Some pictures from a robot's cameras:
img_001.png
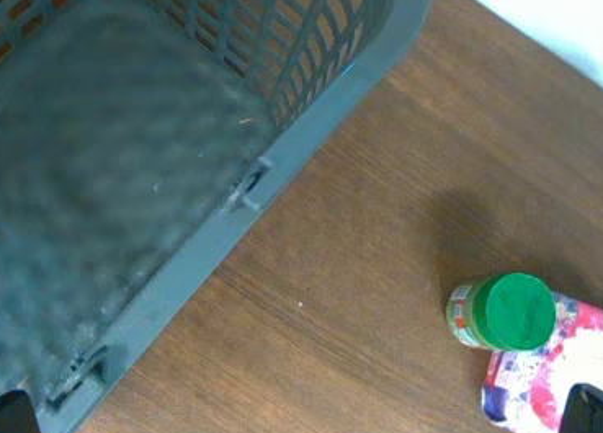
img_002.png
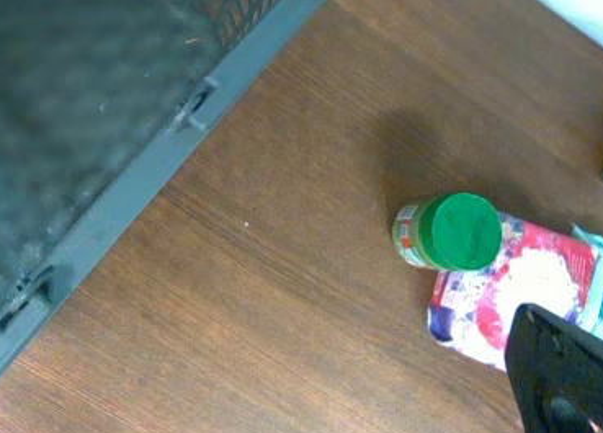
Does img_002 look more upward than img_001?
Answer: No.
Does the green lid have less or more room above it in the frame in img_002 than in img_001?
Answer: Less.
